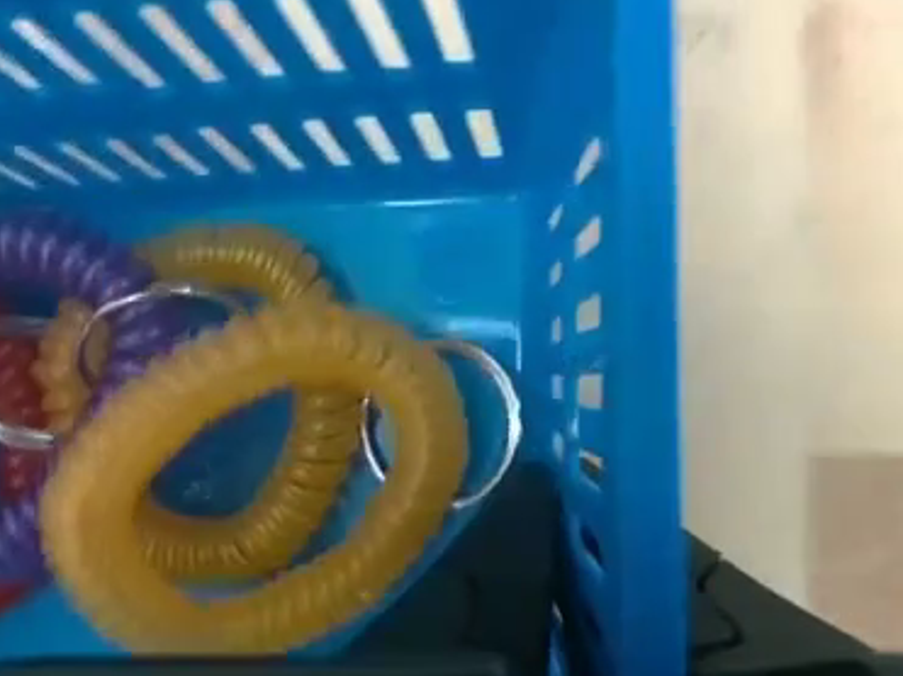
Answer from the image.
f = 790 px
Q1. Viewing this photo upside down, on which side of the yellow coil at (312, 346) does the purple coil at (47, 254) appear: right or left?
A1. right

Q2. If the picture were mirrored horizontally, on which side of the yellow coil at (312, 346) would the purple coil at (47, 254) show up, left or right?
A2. right

